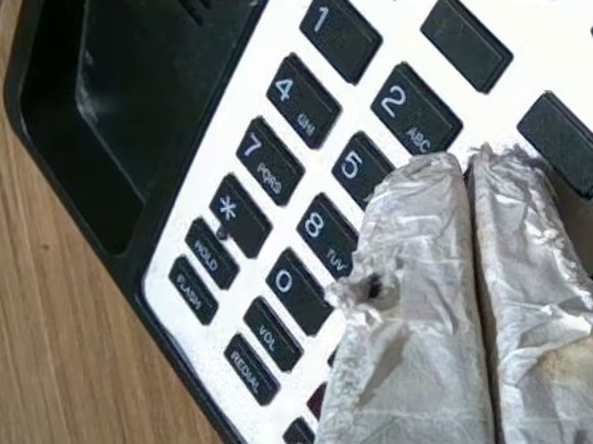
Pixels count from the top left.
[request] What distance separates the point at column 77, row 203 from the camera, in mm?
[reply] About 223 mm.
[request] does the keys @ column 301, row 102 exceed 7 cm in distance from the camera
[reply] Yes.
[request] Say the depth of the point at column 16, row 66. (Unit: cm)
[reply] About 23.0 cm.
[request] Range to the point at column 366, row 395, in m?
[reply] About 0.085 m.
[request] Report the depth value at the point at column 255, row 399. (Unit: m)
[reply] About 0.182 m.
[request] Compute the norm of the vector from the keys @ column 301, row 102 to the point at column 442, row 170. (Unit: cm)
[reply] About 4.2 cm.
